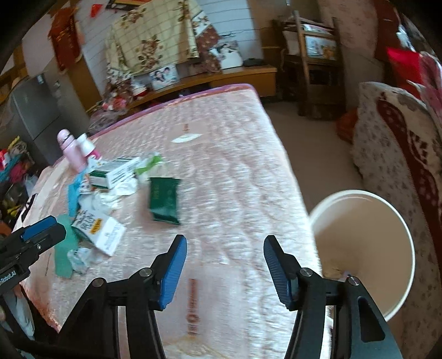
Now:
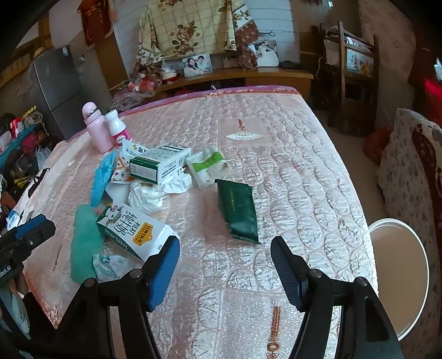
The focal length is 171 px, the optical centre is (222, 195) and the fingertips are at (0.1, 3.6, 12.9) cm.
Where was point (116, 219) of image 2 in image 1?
[81, 220]
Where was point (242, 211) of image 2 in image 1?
[163, 199]
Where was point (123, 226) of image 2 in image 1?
[85, 224]
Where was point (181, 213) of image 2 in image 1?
[130, 210]
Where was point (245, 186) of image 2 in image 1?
[171, 179]
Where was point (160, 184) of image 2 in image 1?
[112, 189]
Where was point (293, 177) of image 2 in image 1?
[221, 164]
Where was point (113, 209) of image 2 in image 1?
[81, 213]
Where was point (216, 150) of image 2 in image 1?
[157, 155]
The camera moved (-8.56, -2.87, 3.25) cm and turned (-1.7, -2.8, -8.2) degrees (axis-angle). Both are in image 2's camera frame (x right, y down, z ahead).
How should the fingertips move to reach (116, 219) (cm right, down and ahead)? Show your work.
Match in image 1: (81, 220)
Lens distortion: too large to triangulate
Estimated depth ~ 18.3 cm
Right of the camera ~ -13.4 cm
Down from the camera ~ 3.0 cm
From the fingertips = (right, down, depth) - fingertips = (-13.4, 3.0, 18.3) - (0.1, 3.6, 12.9) = (-13.5, -0.6, 5.4) cm
Between the fingers? no
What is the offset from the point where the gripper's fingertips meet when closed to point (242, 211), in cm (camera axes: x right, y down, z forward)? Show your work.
Match in image 1: (163, 199)
Lens distortion: small
Corrected for the turn = (163, 199) rotated by (1.7, 2.8, 8.2) degrees = (173, 186)
Disparity in x = 173 - 242 = -69 px
Pixels from centre = 173 - 222 = -49 px
Depth = (focal length * move right - pixels from centre * move ahead) / disparity = (171 * (-8.56) - (-49) * 3.25) / (-69) = (-1463.76 - (-159.25)) / (-69) = -1304.51 / (-69) = 18.9 cm
Right of the camera = (x - centre x) * depth / focal length = (242 - 222) * 18.9 / 171 = 2.2 cm
Down from the camera = (y - centre y) * depth / focal length = (211 - 195) * 18.9 / 171 = 1.8 cm
From the fingertips = (right, down, depth) - fingertips = (2.2, 1.8, 18.9) - (0.1, 3.6, 12.9) = (2.1, -1.8, 6.0) cm
Between the fingers? no
